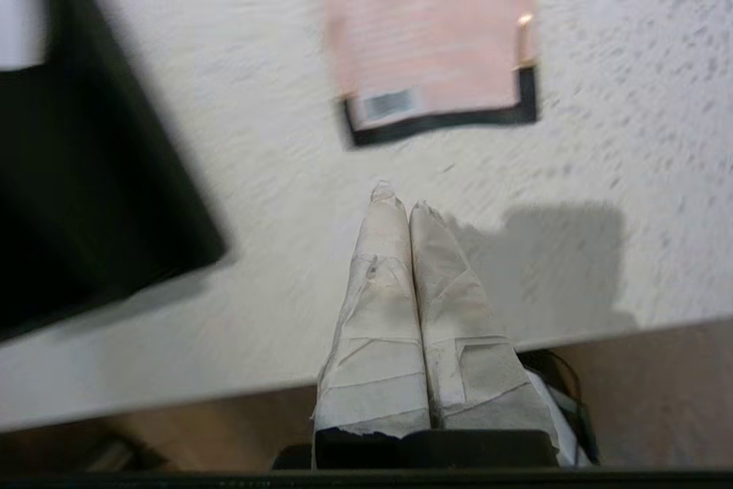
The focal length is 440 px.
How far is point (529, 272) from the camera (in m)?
0.194
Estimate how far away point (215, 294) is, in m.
0.256
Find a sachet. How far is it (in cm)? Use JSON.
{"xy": [433, 74], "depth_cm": 17.6}
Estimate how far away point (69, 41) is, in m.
0.218
